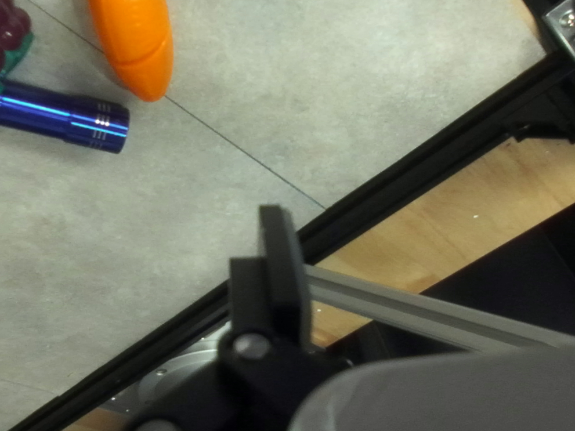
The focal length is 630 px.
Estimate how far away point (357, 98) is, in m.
0.358
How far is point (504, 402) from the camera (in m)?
0.075
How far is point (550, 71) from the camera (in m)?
0.353
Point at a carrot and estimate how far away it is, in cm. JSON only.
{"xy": [128, 7], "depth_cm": 26.6}
